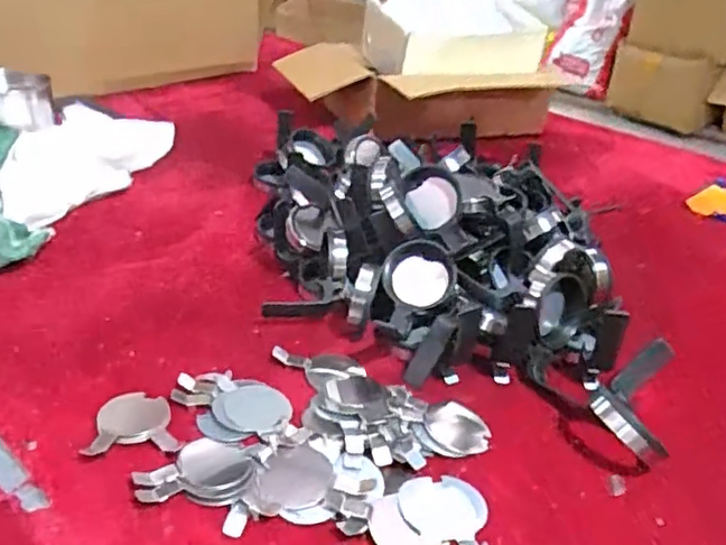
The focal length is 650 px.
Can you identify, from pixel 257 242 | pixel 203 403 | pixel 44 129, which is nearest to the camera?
pixel 203 403

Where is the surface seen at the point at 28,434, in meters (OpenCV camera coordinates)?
(-0.270, 0.131, 0.512)

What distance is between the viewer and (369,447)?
52.0 centimetres

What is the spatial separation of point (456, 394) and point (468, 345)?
0.161ft

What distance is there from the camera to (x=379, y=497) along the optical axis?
1.590 feet

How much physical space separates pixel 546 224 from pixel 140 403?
0.464m

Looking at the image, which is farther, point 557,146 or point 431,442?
point 557,146

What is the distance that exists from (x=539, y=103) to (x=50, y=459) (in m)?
1.035

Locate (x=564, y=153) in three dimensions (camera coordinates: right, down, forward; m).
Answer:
(0.359, -0.214, 1.201)

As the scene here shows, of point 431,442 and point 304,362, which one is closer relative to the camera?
point 431,442

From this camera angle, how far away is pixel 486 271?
0.728m

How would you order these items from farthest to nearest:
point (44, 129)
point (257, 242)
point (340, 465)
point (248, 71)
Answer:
1. point (248, 71)
2. point (44, 129)
3. point (257, 242)
4. point (340, 465)

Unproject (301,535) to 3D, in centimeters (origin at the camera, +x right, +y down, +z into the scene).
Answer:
(-4.3, 18.4, 45.8)

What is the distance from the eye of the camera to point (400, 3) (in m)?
1.334

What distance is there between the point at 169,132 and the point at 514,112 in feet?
2.063

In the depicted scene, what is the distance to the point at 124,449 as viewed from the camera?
505mm

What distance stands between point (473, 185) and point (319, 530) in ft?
1.526

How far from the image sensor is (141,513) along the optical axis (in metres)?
0.457

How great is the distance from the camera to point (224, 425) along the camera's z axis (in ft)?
1.767

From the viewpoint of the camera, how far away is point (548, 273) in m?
0.650

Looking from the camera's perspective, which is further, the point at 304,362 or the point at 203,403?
the point at 304,362

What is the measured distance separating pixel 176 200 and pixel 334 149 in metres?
0.258

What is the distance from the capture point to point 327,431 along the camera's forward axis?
536 mm
